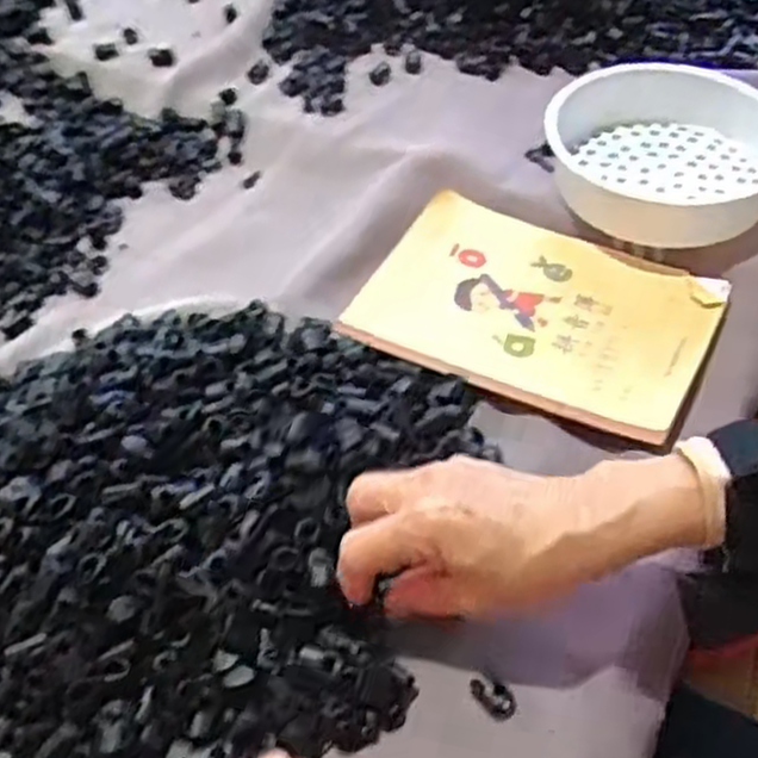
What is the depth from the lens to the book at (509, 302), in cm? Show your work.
Opposite edges: (381, 262), (704, 370)
True size across the view ≈ 21.3 cm
Size in the image = √((704 − 381)² + (370 − 262)²) = 341 px
Focal length ≈ 940 px
Distance from the camera = focal length × true size ÷ size in the image = 940 × 21.3 ÷ 341 = 58.7 cm
